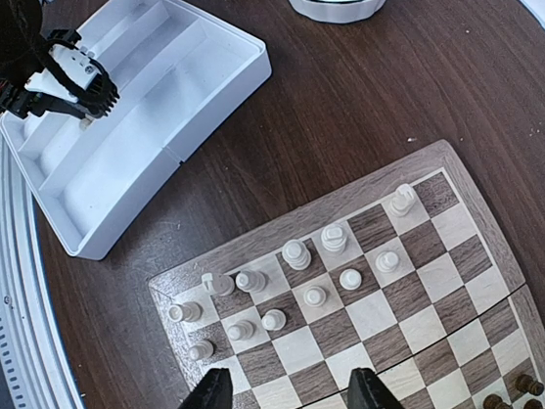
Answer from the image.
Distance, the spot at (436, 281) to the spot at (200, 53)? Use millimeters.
335
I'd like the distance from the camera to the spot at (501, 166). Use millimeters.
265
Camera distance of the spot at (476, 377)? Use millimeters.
201
